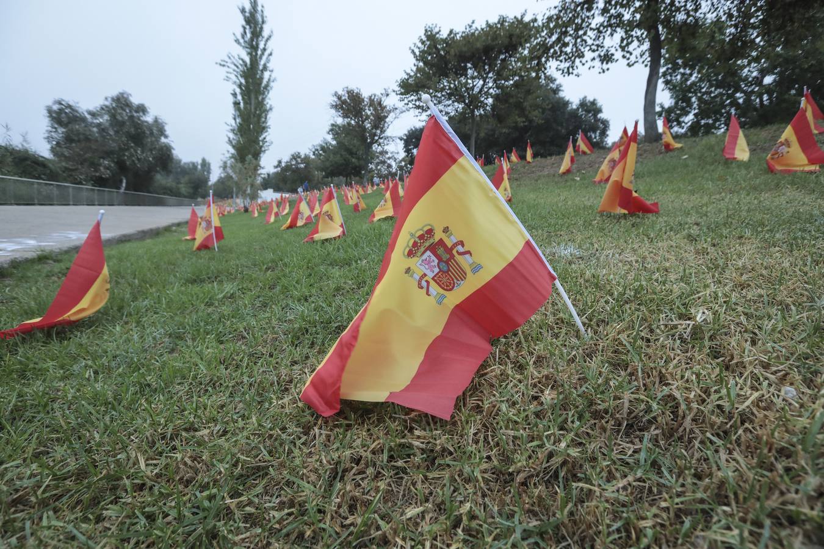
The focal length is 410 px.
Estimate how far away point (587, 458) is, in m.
0.422
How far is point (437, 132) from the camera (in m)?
0.529
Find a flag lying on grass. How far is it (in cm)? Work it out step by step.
Pixel: (437, 290)
Edges: (383, 399), (489, 182)
Size in pixels = sqrt((489 - 383)^2 + (399 - 182)^2) = 242 px
Actual size: about 31.3 cm
Distance = focal length * actual size / size in pixels = 410 * 31.3 / 242 = 53.0 cm
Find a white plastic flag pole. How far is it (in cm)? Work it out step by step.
Pixel: (505, 204)
Edges: (424, 94), (586, 336)
Size in pixels = sqrt((586 - 424)^2 + (336 - 94)^2) = 291 px
Actual size: about 36.8 cm
Distance = focal length * actual size / size in pixels = 410 * 36.8 / 291 = 51.8 cm
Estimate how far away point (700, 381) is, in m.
0.460
